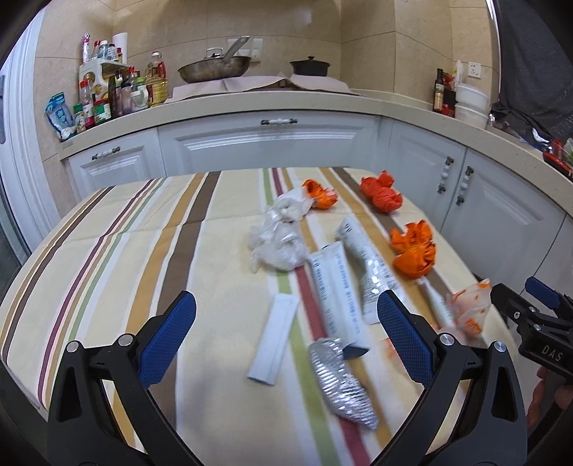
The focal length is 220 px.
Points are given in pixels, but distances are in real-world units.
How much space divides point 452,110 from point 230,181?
41.20 inches

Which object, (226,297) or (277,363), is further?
(226,297)

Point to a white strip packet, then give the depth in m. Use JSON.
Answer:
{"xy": [274, 337], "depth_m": 0.168}

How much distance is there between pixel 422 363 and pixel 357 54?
52.09 inches

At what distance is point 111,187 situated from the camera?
449 mm

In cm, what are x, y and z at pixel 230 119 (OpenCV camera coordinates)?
(-17.5, -34.8, 60.4)

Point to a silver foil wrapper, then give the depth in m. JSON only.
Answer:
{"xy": [340, 380], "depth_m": 0.125}

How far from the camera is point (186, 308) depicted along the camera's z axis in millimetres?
100

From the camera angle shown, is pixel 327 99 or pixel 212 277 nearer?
pixel 212 277

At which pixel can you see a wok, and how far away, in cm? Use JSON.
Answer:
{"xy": [215, 68], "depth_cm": 62.4}

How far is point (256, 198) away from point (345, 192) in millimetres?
160

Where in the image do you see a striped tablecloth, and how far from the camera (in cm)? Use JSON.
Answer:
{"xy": [125, 233], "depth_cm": 28.1}

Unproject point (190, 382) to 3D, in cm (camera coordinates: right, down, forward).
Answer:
(-7.5, 11.6, 12.9)

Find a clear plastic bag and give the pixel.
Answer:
[277, 242]

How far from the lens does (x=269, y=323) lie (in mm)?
179

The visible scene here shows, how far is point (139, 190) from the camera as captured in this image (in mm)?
417

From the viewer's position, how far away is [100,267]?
0.22 m

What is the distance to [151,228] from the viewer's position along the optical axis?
0.29 meters

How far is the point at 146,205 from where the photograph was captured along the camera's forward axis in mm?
355

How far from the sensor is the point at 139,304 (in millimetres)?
183

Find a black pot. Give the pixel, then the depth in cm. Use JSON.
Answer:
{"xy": [309, 66], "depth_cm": 76.9}

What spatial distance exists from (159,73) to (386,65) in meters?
1.00

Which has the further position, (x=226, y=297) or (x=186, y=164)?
(x=186, y=164)
